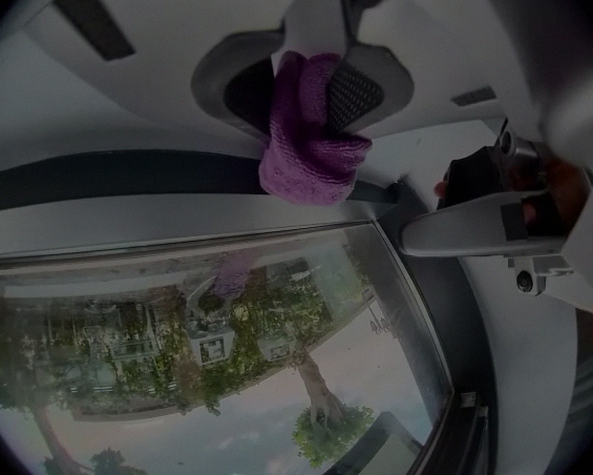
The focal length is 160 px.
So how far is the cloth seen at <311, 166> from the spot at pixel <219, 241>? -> Close to 5.8 in.
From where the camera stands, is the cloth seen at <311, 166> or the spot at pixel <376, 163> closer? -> The cloth seen at <311, 166> is closer to the camera.
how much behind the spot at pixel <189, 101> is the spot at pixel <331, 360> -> My estimate is 4.0 in.
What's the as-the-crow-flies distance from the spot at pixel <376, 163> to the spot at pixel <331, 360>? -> 12.9 in or so.
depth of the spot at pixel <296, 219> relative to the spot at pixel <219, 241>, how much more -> The spot at pixel <296, 219> is 1.4 in farther back.
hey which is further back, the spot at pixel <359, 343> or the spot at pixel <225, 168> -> The spot at pixel <359, 343> lies farther out.
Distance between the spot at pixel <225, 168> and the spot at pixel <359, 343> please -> Roughly 11.7 in.
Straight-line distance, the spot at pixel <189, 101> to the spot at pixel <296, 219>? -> Roughly 6.7 in in a straight line.
